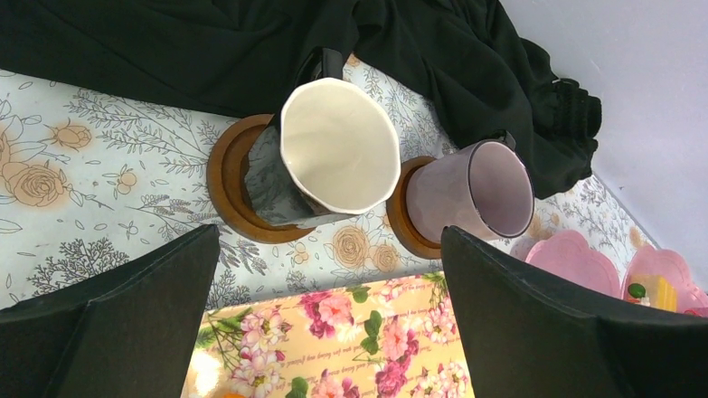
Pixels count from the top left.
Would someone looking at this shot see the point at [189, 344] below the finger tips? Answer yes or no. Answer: Yes.
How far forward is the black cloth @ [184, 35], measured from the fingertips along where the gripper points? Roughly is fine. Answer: Around 19 centimetres.
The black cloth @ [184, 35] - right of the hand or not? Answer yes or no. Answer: No.
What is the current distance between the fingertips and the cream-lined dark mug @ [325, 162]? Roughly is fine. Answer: Around 16 centimetres.
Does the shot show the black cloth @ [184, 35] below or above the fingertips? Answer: Above.
